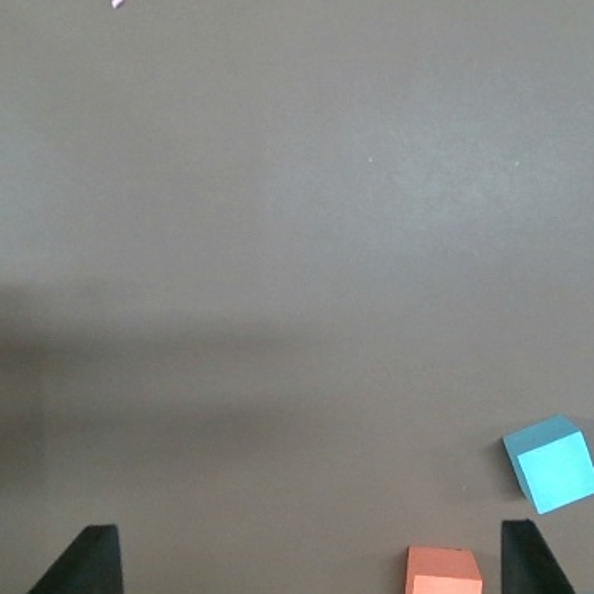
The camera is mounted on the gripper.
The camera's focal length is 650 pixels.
For the orange foam cube at x=442, y=588 to get to the blue foam cube at x=549, y=458, it must be dragged across the image to the right.
The orange foam cube at x=442, y=588 is the target; the vertical direction the blue foam cube at x=549, y=458 needs to travel in the image is down.
